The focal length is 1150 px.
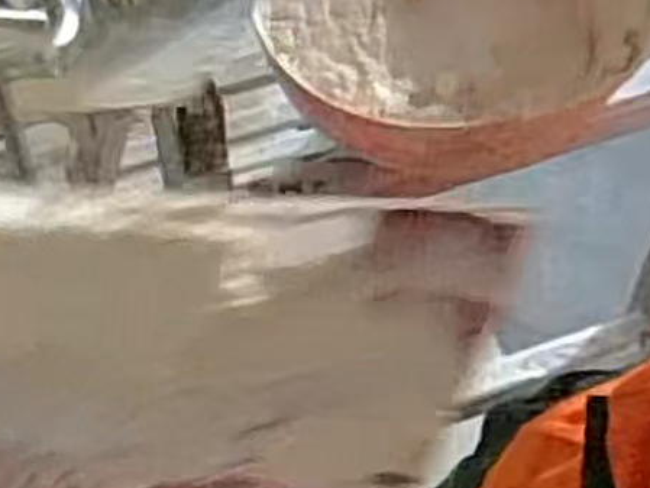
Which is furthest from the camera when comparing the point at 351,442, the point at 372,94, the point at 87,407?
the point at 372,94

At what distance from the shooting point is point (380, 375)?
0.867 ft

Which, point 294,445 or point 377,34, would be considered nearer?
point 294,445

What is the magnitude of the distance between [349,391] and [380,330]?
16 mm

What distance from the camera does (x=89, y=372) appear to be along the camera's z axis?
236mm

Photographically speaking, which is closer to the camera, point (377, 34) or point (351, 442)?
point (351, 442)

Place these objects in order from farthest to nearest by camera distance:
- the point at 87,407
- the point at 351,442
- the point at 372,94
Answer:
the point at 372,94
the point at 351,442
the point at 87,407

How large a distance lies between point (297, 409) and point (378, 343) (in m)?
0.024

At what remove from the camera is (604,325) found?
0.882 meters

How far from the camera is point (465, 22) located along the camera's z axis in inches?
25.28

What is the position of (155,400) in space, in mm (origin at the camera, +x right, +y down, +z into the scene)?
(-36, 34, 244)

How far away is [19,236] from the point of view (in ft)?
0.718

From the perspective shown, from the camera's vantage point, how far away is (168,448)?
0.813ft

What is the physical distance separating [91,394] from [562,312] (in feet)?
2.238

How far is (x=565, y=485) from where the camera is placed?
538mm

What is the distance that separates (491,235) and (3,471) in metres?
0.122

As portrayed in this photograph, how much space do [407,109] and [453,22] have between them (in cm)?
7.0

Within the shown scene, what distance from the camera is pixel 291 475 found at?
0.848ft

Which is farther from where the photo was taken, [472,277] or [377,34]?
[377,34]

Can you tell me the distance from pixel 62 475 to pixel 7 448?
13 mm

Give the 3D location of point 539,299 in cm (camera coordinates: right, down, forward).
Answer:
(15.9, 4.2, 87.1)

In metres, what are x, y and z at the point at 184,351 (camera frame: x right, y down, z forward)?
(-0.030, 0.023, 0.242)

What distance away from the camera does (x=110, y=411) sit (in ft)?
0.790
